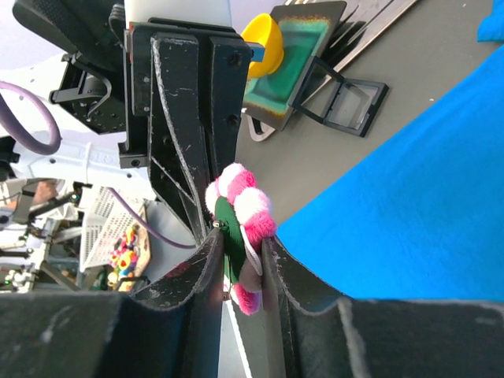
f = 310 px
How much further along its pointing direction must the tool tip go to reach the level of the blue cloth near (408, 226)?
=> 9.4 cm
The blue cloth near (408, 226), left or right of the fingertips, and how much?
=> right by 16.5 cm
